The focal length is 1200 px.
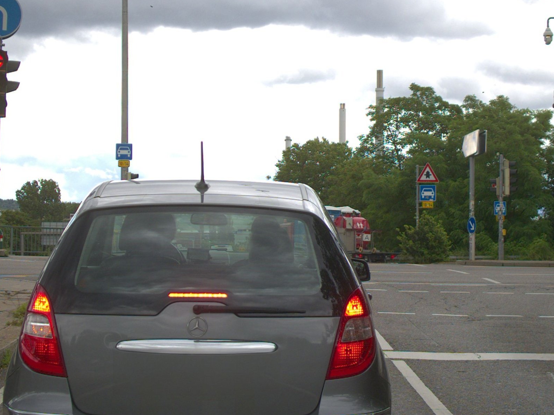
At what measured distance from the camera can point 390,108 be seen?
76093 mm

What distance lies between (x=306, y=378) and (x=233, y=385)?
1.02 ft

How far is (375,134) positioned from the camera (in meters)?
75.7

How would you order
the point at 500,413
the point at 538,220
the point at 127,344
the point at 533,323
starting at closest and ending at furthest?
the point at 127,344, the point at 500,413, the point at 533,323, the point at 538,220

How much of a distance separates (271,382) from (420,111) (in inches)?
2744

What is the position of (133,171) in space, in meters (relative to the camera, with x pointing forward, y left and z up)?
(46.12, 5.53, 1.39)

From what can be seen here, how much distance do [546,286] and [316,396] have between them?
17.1 meters

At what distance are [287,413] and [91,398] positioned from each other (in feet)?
2.72

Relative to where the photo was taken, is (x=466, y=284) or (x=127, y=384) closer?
(x=127, y=384)

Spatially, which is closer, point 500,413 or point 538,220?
point 500,413

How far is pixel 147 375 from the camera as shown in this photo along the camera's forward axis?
505 centimetres

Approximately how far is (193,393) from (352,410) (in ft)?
2.27

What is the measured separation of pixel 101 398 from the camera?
506 centimetres

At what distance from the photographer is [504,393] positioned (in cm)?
929

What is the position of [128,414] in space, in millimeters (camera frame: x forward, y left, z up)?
(5055, 629, -872)

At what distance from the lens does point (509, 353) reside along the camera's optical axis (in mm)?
11795

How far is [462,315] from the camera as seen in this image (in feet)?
51.9

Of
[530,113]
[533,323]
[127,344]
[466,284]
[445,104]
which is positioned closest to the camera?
[127,344]

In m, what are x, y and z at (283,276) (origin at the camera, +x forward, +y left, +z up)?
(5.20, -0.03, -0.30)

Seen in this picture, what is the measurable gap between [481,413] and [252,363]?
12.4ft

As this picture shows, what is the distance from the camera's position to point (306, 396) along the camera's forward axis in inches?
201

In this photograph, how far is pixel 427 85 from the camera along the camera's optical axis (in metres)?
75.3

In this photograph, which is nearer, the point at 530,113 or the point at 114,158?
the point at 114,158
